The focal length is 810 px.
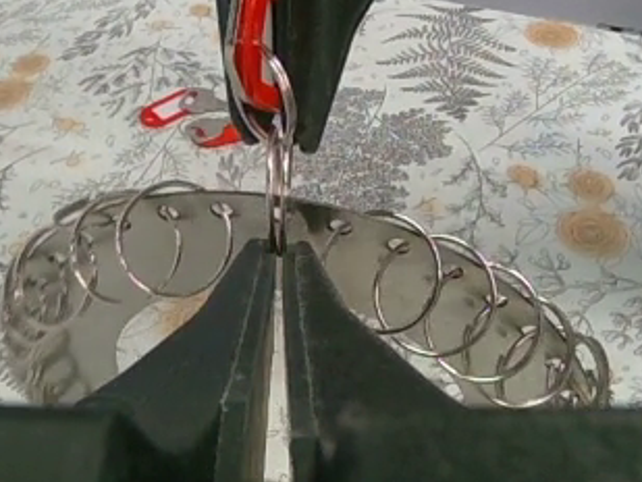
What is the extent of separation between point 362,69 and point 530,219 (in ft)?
0.595

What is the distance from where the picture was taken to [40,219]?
1.543 ft

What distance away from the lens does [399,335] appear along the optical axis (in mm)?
406

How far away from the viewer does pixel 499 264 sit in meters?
0.440

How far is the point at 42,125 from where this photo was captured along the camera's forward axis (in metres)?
0.534

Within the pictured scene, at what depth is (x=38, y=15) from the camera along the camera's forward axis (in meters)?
0.640

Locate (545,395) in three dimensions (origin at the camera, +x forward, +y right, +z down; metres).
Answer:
(0.381, 0.102, 0.070)

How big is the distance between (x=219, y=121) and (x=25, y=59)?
0.574 ft

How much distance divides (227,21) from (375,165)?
371 mm

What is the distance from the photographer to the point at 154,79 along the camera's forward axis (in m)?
0.573

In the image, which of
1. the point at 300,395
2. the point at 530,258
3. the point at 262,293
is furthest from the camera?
the point at 530,258

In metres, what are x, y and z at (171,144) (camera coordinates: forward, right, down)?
(0.519, -0.097, -0.063)

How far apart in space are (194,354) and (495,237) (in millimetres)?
380

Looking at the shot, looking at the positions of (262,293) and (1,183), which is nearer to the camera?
(262,293)

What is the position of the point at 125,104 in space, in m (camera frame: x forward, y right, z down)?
(0.552, -0.136, -0.095)

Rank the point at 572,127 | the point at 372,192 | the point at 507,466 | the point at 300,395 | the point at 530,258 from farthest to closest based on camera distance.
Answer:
the point at 572,127 → the point at 372,192 → the point at 530,258 → the point at 300,395 → the point at 507,466

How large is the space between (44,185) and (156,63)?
0.147 meters

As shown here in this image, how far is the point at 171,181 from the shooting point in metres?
0.490

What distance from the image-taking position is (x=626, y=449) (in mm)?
35

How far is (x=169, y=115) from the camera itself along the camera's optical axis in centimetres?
54.0

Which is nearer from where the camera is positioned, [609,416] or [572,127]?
[609,416]

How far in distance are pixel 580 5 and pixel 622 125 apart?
20.6 centimetres

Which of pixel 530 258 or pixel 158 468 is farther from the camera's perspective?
pixel 530 258
